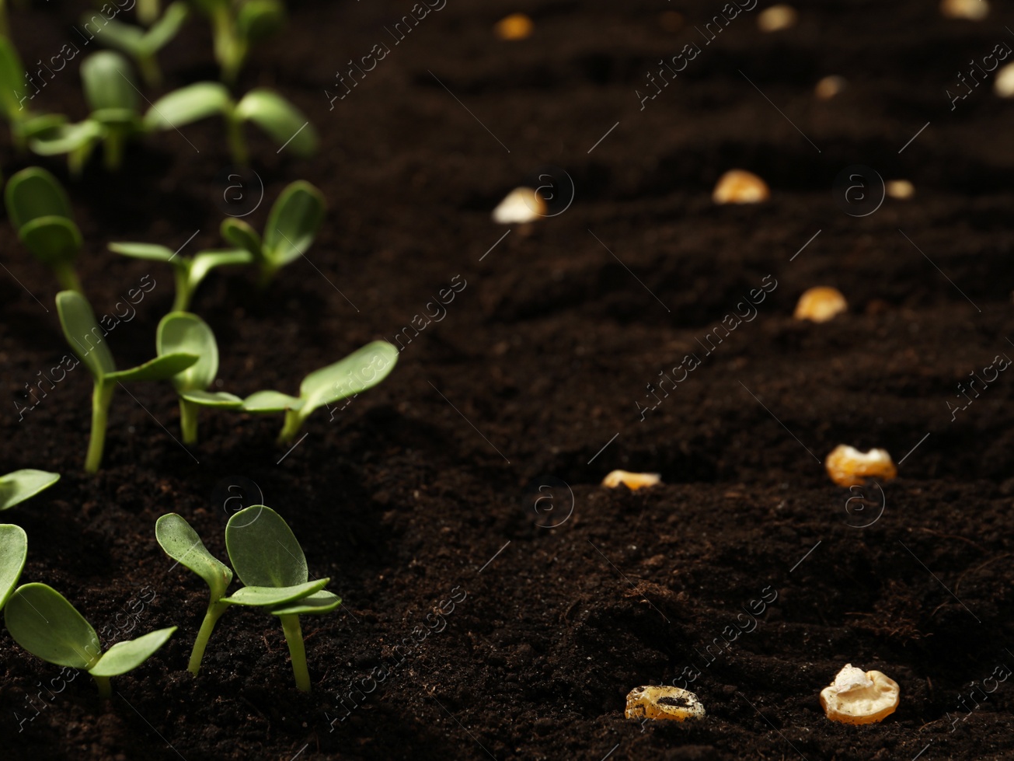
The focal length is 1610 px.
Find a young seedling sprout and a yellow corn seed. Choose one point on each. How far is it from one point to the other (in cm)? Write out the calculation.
Young seedling sprout: at (276, 577), depth ~ 21.4 cm
Yellow corn seed: at (663, 704), depth ~ 21.8 cm
Difference across the image ~ 5.5 cm
Depth difference = 21.8 - 21.4 = 0.4 cm
Total distance = sqrt(difference across the image**2 + depth difference**2) = sqrt(5.5**2 + 0.4**2) = 5.5 cm
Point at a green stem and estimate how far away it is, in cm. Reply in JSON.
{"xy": [98, 423], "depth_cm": 24.2}
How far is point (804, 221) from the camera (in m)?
0.310
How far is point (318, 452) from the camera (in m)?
0.252
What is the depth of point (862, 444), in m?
0.259
